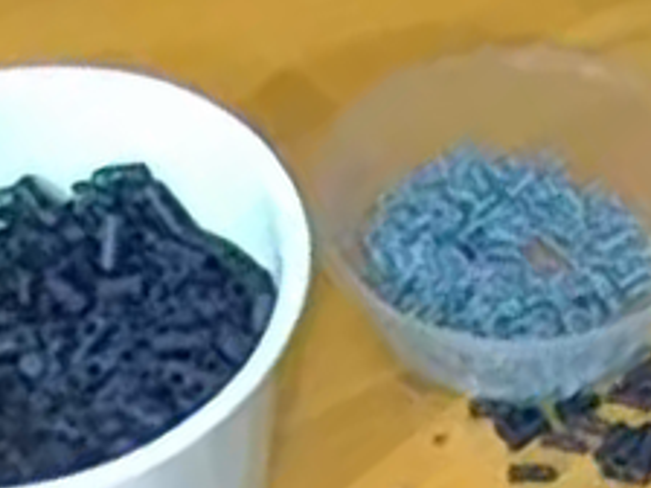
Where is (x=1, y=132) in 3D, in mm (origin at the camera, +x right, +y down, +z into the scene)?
(-102, -35, 578)

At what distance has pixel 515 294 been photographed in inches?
24.20

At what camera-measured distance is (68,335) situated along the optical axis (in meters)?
0.541

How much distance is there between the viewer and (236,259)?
1.820 ft

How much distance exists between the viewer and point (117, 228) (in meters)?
0.575

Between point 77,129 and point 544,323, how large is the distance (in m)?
0.170

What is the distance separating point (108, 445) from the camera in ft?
1.633

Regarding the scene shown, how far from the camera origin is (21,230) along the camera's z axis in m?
0.587

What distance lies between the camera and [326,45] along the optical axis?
2.475 feet

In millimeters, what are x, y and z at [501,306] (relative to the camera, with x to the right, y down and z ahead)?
(61, 22, 611)

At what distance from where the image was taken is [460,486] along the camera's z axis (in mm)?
582

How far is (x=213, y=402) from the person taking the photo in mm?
497

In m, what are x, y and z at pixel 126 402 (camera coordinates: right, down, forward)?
(-0.056, 0.045, 0.507)

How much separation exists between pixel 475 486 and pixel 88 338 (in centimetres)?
13.8
